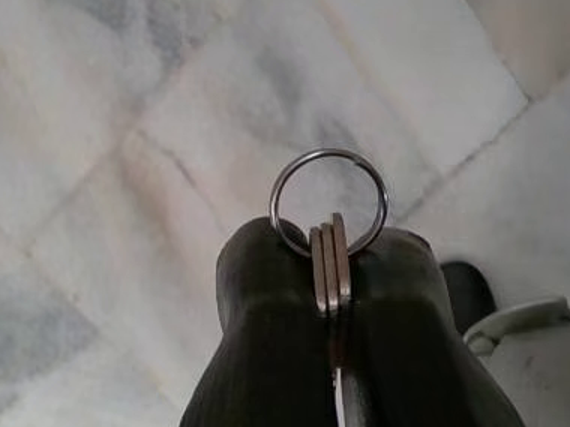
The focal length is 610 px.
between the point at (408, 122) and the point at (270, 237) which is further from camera the point at (408, 122)
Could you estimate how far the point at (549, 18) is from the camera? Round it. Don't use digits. twenty-four inches
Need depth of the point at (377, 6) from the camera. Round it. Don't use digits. twenty-five inches
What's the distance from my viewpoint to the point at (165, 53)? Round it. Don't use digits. twenty-seven inches
